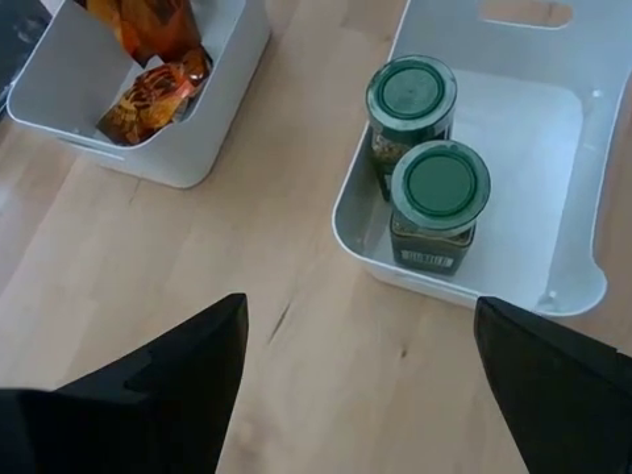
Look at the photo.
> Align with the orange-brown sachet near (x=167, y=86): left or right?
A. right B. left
B
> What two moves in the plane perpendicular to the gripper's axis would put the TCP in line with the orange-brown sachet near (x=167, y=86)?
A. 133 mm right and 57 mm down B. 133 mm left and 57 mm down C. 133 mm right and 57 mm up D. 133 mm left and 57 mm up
D
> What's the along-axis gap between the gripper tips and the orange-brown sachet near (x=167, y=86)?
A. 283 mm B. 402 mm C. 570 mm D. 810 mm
A
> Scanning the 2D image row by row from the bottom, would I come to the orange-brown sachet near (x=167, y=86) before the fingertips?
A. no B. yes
A
